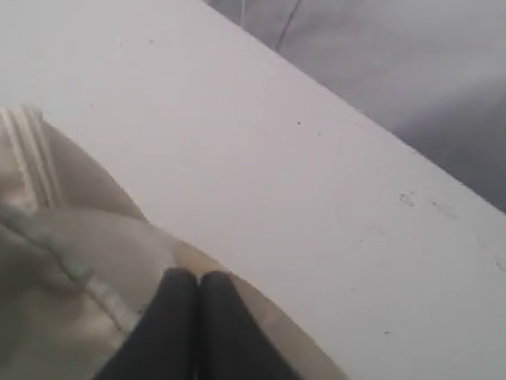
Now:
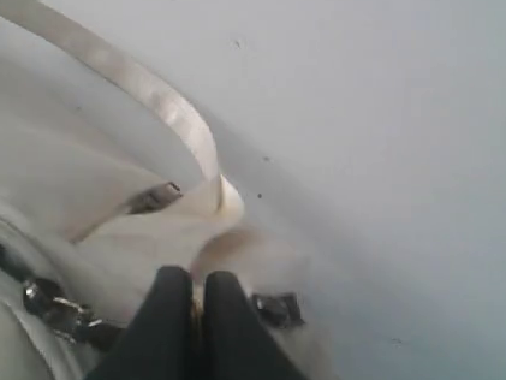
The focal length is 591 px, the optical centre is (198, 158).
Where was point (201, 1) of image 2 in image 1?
[444, 344]
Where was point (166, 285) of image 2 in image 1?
on the gripper
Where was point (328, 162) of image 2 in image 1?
out of view
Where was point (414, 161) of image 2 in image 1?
out of view
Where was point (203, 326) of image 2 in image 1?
on the gripper
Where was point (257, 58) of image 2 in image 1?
out of view
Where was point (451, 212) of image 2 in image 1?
out of view
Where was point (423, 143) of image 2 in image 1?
out of view
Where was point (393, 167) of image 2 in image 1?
out of view
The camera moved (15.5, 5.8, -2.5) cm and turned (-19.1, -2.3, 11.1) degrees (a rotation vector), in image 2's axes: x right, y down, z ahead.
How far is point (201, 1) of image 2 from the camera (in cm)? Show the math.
In image 1: (444, 344)
Lens distortion: small
Corrected for the turn = (444, 344) rotated by (19.1, 2.3, -11.1) degrees = (475, 92)
Disparity in x = 475 - 201 = 274 px
Pixels from centre = 475 - 198 = 277 px
Depth = (focal length * move right - pixels from centre * move ahead) / disparity = (591 * 15.5 - 277 * (-2.5)) / 274 = (9160.5 - (-692.5)) / 274 = 9853 / 274 = 36.0 cm
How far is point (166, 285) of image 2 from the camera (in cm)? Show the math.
In image 1: it moves with the camera, so can't triangulate
Estimated depth ≈ 10.7 cm
